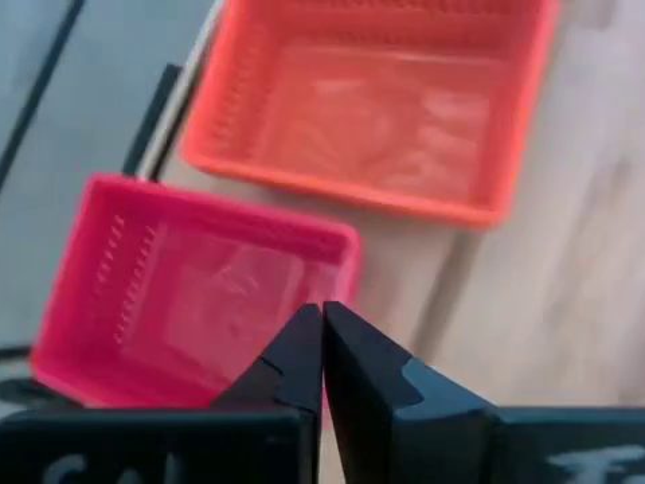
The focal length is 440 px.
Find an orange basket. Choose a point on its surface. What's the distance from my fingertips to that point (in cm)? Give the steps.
Where the fingertips would meet: at (318, 322), depth ≈ 11.0 cm
Orange basket: at (368, 94), depth ≈ 27.0 cm
Forward = object depth − fingertip depth = 27.0 − 11.0 = 16.0 cm
Right of the fingertips ≈ 4.6 cm
Down from the fingertips ≈ -11.3 cm
Distance = √(forward² + right² + down²) = √(16.0² + 4.6² + (-11.3)²) = 20.1 cm
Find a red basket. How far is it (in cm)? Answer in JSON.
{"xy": [191, 270], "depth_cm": 28.6}
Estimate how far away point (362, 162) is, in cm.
26.6
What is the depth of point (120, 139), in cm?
152.3
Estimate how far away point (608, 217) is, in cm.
25.3
